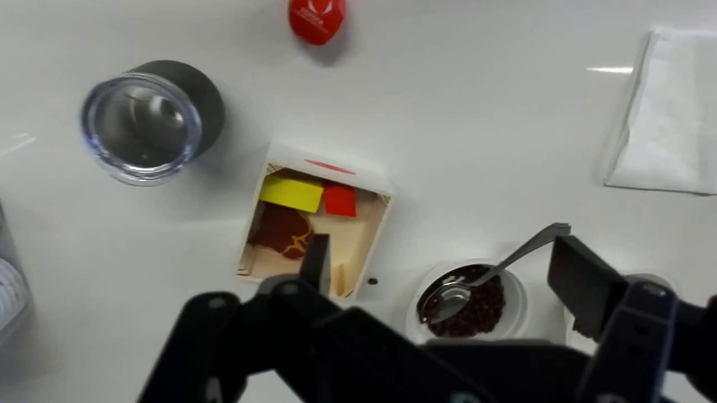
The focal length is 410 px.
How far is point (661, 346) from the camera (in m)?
0.09
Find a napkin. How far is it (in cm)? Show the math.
Position in the image: (665, 150)
Edges: (660, 189), (674, 29)
Size in pixels = √((674 − 660)² + (189 − 29)²) = 161 px
True size ≈ 18.4 cm
Distance from the camera = focal length × true size ÷ size in pixels = 410 × 18.4 ÷ 161 = 46.9 cm
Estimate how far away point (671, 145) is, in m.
0.49
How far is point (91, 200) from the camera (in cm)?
43.4
